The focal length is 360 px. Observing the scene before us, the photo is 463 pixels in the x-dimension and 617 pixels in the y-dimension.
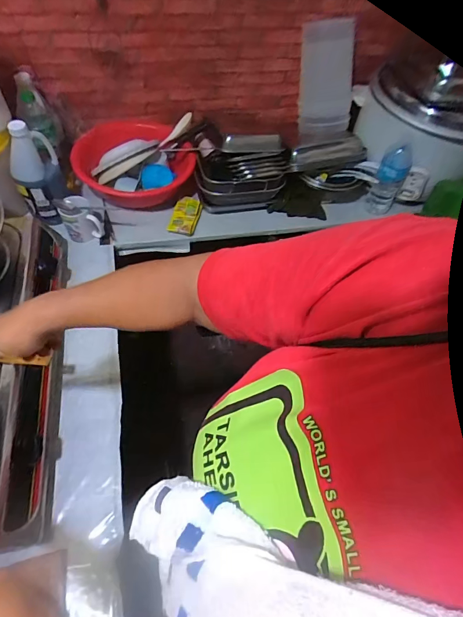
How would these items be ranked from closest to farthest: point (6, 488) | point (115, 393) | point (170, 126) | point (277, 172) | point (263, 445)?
point (263, 445), point (6, 488), point (115, 393), point (277, 172), point (170, 126)

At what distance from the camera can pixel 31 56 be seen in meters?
0.948

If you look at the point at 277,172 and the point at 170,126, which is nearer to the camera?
the point at 277,172

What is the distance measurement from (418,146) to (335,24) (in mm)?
458

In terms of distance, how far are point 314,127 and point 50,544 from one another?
1244mm

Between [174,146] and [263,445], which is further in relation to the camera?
[174,146]

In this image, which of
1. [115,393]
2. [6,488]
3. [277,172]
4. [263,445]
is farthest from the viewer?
[277,172]

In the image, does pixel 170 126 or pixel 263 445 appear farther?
pixel 170 126

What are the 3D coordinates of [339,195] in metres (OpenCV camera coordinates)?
(0.355, -0.374, 1.173)

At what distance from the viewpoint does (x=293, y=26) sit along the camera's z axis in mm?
1133

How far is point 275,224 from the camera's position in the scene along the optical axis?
3.698 ft

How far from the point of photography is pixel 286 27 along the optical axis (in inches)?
43.54

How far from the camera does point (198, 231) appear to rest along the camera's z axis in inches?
41.52

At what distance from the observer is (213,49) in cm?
108.2

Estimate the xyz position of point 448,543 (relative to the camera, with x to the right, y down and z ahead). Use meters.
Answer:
(0.096, 0.104, 0.158)

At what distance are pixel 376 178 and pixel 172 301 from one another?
0.939 m

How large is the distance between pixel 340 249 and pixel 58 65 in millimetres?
1084

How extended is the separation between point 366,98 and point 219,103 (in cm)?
48.3

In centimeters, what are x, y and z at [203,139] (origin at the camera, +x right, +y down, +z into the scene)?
(-8.6, -52.7, 110.8)

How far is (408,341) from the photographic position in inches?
7.86

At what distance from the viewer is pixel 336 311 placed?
0.235 m

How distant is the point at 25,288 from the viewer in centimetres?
83.9

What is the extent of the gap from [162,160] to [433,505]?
1116 millimetres
